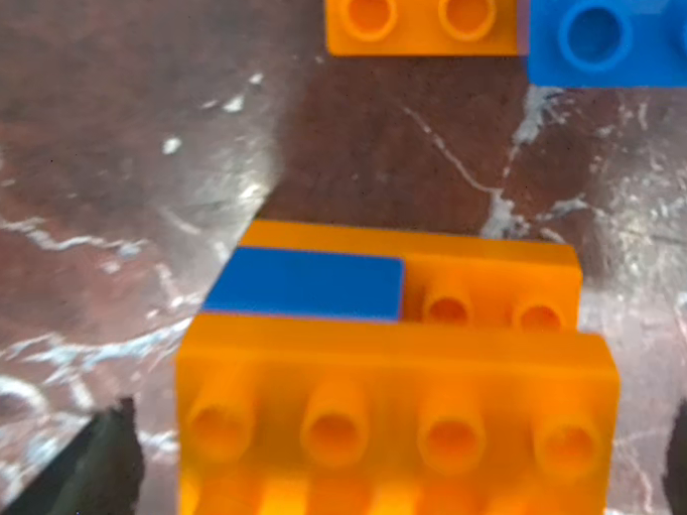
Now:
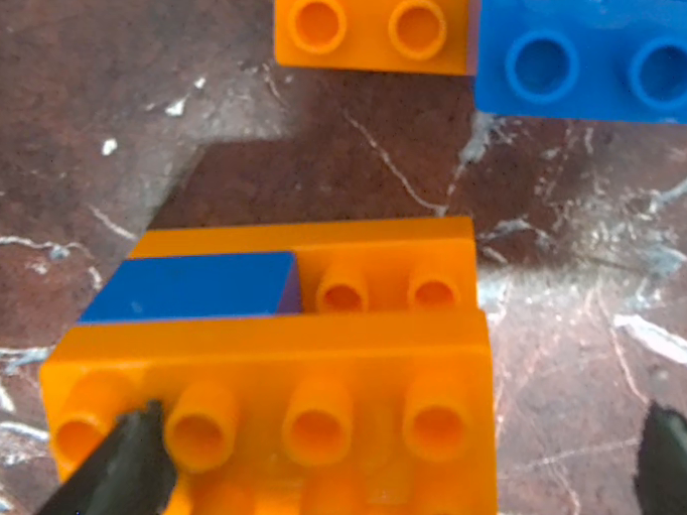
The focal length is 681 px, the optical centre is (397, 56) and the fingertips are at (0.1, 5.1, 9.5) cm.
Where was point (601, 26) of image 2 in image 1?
out of view
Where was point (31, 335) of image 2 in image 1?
[105, 332]
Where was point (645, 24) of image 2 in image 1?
out of view
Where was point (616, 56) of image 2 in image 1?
[670, 21]
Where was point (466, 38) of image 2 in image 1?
[516, 17]
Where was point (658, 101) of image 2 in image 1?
out of view
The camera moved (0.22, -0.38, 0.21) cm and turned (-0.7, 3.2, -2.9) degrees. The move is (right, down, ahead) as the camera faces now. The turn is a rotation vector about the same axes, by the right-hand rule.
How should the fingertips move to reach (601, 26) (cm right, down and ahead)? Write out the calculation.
In image 1: out of view, so can't triangulate
Depth by eye ≈ 9.1 cm
Right of the camera = (x - centre x) × depth / focal length = (601 - 397) × 9.1 / 681 = 2.7 cm
Down from the camera = (y - centre y) × depth / focal length = (26 - 56) × 9.1 / 681 = -0.4 cm
Offset = (right, down, depth) - fingertips = (2.7, -0.4, 9.1) - (0.1, 5.1, 9.5) = (2.6, -5.5, -0.4) cm
Is that point where the fingertips would close? no
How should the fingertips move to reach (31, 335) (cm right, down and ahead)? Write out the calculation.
In image 1: (105, 332)
Lens distortion: small
Corrected for the turn = (105, 332) rotated by (0.7, -3.2, 2.9) degrees = (47, 313)
Shift in y = 313 - 335 = -22 px
Pixels from centre = 313 - 56 = 257 px
Depth = (focal length × move down - pixels from centre × move ahead) / shift = (681 × (-0.38) - 257 × 0.21) / (-22) = (-258.78 - 53.97) / (-22) = -312.75 / (-22) = 14.2 cm
Right of the camera ≈ -7.6 cm
Down from the camera ≈ 5.4 cm
Offset = (right, down, depth) - fingertips = (-7.6, 5.4, 14.2) - (0.1, 5.1, 9.5) = (-7.7, 0.3, 4.7) cm
Is that point where the fingertips would close? no
